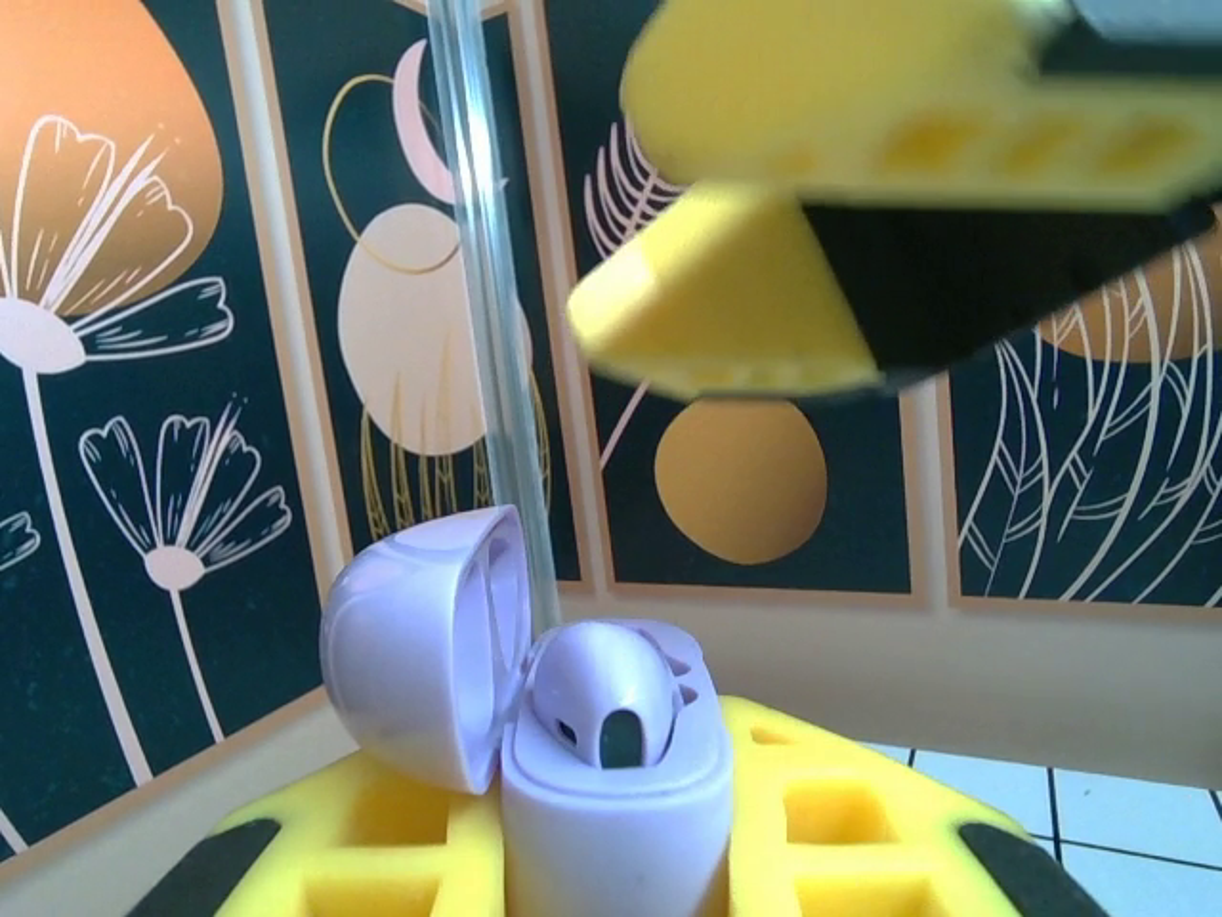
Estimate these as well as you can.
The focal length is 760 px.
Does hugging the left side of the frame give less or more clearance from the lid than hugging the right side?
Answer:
less
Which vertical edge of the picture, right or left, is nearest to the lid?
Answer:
left
